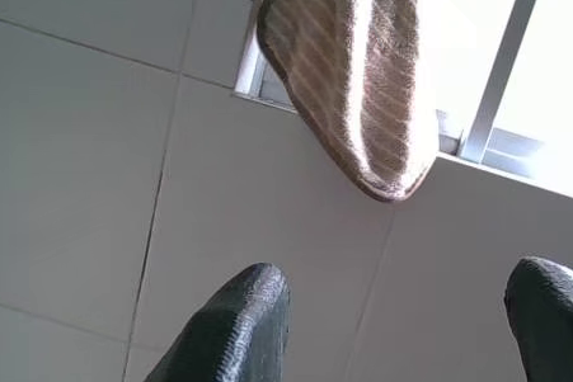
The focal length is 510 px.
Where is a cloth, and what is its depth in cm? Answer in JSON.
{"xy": [342, 42], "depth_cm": 37.5}
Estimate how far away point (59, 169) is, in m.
0.429
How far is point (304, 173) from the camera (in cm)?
40.9
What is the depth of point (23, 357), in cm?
47.9
